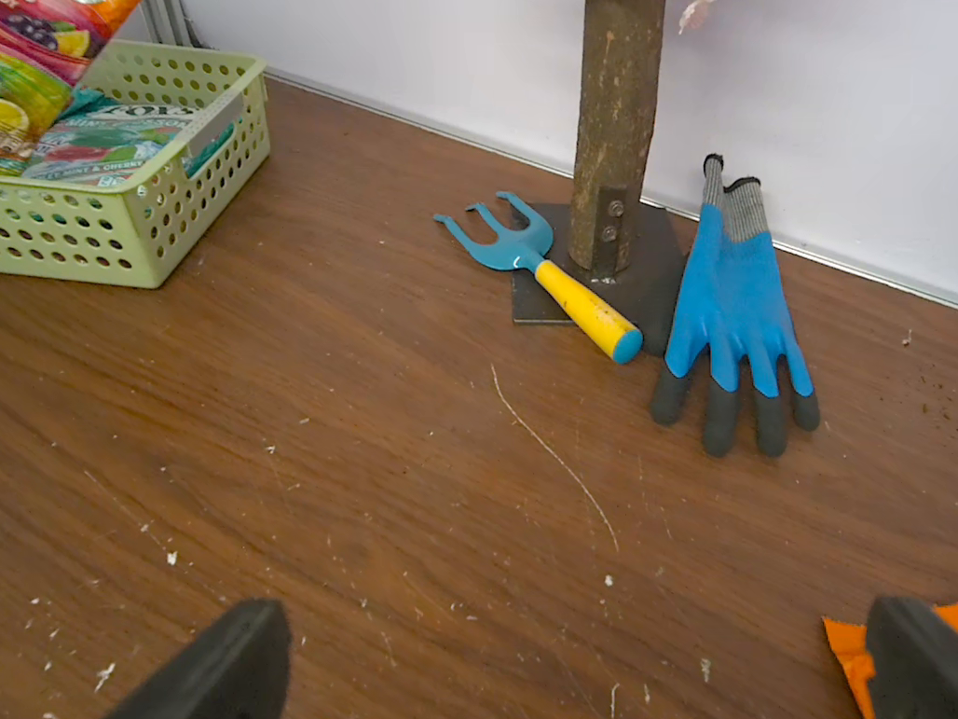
How far off is the dark base plate at x=645, y=289 from the hand's fingertips?
Options: 0.408 m | 1.842 m | 0.867 m
Answer:
0.408 m
Does the yellow handle at x=608, y=328 appear on the right-hand side relative to the gripper?
Options: Yes | No
Answer:
Yes
Forward distance along the approach axis, fingertips to the yellow handle at x=608, y=328?
Options: 1.346 m | 0.304 m | 0.639 m | 2.835 m
Answer:
0.304 m
